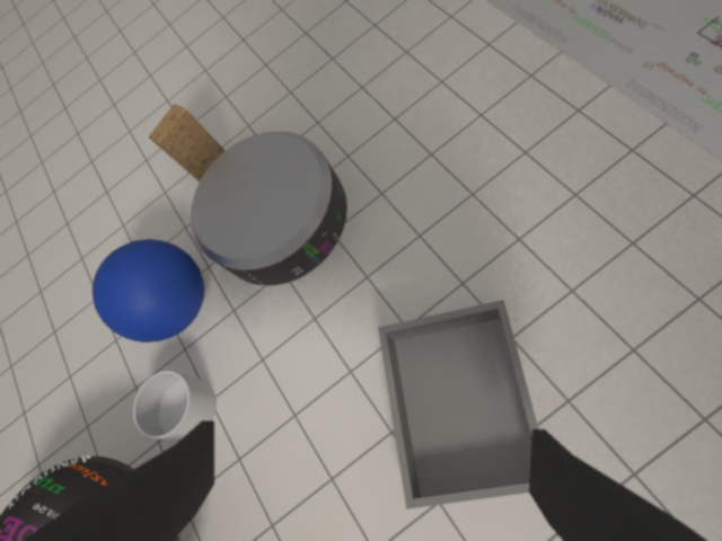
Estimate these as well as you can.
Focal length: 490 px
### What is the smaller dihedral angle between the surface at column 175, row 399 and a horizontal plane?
0 deg

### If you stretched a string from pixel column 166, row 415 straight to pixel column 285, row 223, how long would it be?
12 centimeters

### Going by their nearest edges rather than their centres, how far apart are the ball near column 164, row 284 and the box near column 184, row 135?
5 centimeters

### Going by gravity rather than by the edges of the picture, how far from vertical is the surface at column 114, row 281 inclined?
81 deg

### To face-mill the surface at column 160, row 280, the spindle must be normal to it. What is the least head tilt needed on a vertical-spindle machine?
50 deg

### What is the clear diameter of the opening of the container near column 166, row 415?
3 centimeters

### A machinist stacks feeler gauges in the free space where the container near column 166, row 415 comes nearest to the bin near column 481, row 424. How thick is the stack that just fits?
10 centimeters

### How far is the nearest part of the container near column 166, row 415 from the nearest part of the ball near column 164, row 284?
2 centimeters

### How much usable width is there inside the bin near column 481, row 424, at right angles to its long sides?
5 centimeters

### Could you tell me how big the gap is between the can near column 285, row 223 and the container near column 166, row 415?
6 centimeters

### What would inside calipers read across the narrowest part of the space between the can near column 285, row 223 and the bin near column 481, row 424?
6 centimeters

